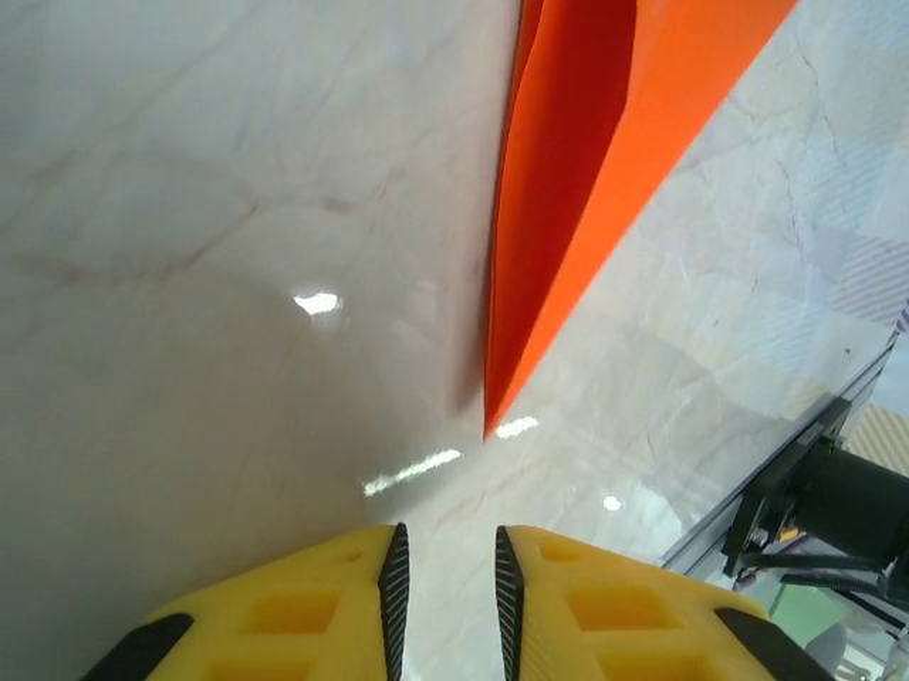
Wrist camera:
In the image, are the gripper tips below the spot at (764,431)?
Yes.
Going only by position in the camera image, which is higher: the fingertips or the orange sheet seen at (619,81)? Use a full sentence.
The orange sheet seen at (619,81) is higher in the camera image.
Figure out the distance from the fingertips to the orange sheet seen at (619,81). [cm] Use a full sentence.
The orange sheet seen at (619,81) lies roughly 7.6 cm from the fingertips.
